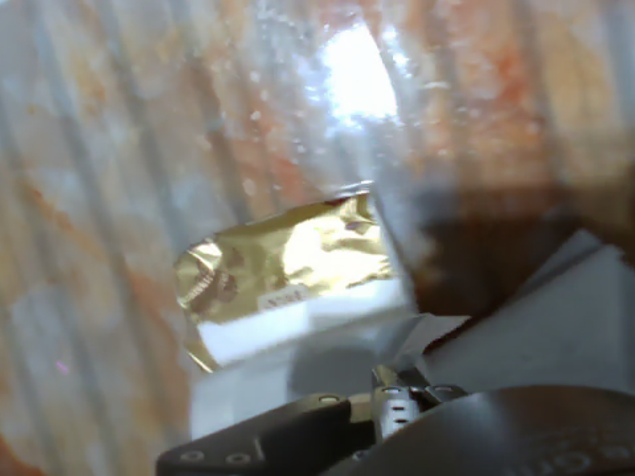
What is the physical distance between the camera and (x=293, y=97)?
35.3 cm

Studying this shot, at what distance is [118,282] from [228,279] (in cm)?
10.4

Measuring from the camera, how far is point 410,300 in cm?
31.2

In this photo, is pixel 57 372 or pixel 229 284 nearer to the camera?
pixel 229 284

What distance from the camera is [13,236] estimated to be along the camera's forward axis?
38.9 cm

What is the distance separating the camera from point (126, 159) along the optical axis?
14.62 inches

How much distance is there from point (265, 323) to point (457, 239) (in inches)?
5.00

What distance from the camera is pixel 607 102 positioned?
33.5cm

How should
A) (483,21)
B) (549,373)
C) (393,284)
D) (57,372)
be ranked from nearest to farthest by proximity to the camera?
(393,284), (483,21), (549,373), (57,372)

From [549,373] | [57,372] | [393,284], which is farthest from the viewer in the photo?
[57,372]

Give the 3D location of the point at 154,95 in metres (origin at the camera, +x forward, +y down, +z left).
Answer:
(0.362, -0.087, 0.100)

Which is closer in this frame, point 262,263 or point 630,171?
point 262,263

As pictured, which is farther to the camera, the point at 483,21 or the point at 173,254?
the point at 173,254

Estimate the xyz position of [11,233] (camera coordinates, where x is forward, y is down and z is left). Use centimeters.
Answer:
(38.9, -0.3, 20.2)

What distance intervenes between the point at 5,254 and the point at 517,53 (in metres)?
0.341

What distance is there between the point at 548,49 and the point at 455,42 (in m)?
0.049

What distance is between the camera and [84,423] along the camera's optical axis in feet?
1.338

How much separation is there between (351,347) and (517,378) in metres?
0.118

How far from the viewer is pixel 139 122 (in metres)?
0.366

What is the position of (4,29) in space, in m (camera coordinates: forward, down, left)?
(0.365, -0.129, 0.193)

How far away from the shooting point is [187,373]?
0.393m

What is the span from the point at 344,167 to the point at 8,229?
0.225 meters

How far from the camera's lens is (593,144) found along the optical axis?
0.339 meters
